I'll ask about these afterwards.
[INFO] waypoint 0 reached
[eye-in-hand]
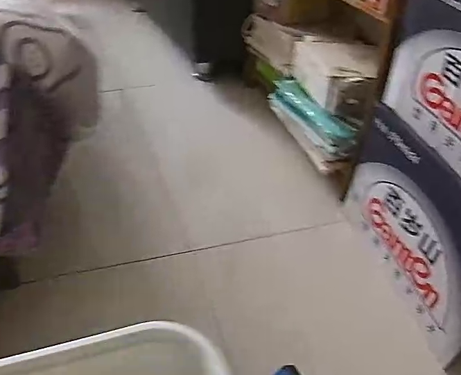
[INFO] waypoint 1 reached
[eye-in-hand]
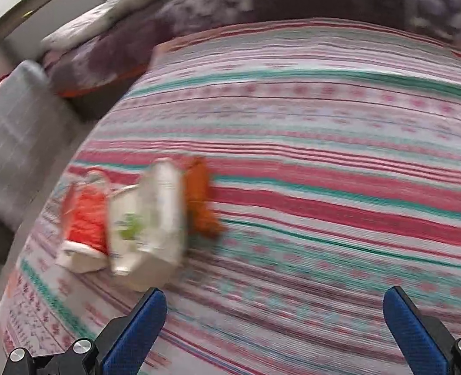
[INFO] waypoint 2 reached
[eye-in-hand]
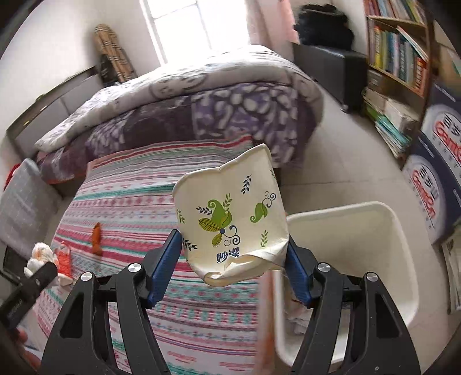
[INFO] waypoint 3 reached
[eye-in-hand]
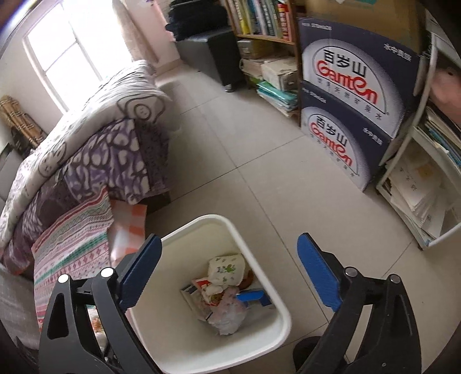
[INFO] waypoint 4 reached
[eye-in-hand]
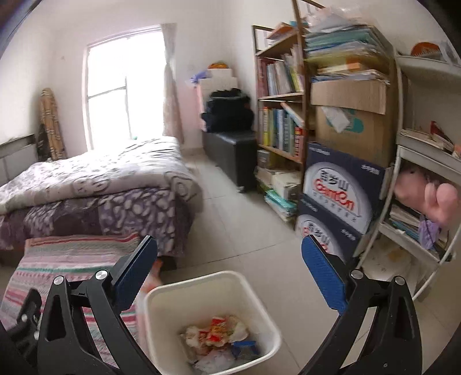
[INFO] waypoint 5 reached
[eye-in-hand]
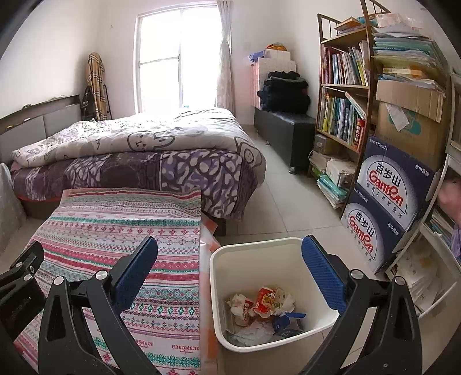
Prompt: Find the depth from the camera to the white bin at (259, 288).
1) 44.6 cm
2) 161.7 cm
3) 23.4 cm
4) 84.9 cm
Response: 1) 44.6 cm

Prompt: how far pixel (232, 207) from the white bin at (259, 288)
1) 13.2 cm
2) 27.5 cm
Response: 2) 27.5 cm

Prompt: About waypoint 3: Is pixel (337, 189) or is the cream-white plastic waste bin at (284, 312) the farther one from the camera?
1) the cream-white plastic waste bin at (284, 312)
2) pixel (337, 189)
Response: 2) pixel (337, 189)

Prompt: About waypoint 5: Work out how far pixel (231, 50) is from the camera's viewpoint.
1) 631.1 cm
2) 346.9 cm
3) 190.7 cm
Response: 3) 190.7 cm

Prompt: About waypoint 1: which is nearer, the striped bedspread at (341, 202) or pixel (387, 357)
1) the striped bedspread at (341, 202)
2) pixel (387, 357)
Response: 2) pixel (387, 357)

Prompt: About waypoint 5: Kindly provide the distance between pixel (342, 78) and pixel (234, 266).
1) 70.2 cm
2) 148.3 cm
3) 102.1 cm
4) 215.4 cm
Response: 3) 102.1 cm

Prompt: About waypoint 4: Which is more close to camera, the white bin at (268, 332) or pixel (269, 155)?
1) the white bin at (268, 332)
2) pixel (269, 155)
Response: 1) the white bin at (268, 332)

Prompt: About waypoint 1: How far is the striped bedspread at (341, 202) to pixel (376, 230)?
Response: 3.2 cm

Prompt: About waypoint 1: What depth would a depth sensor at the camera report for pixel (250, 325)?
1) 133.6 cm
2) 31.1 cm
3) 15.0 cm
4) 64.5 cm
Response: 3) 15.0 cm

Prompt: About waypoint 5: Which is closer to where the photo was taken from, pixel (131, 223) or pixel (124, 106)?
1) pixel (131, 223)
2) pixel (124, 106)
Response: 1) pixel (131, 223)

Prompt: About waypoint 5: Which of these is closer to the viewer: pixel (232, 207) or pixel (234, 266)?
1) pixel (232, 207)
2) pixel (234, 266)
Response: 2) pixel (234, 266)

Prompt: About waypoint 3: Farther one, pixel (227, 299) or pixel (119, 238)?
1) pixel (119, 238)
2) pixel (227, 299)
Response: 2) pixel (227, 299)

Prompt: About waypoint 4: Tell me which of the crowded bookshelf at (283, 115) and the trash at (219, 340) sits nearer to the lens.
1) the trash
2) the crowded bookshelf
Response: 1) the trash

